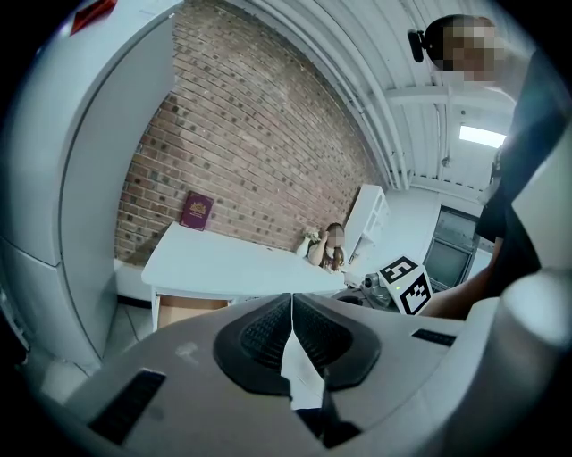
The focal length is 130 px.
### Need to know the nearer one: point (251, 267) or the drawer seen at (192, 310).
The drawer seen at (192, 310).

### Now find how far point (261, 149) is from the drawer seen at (192, 310).
104.3 cm.

### Would point (253, 275) be more than 80 cm from the camera in this shot?
No.

### So how far away from us is point (261, 149) in this picture?
88.7 cm.

### camera distance: point (277, 227) less than point (176, 141)?
No.

### Which one is more in the foreground, point (208, 134) or point (307, 262)?
Point (208, 134).

### Say how far point (176, 141) is from point (277, 227).
96.7 cm.

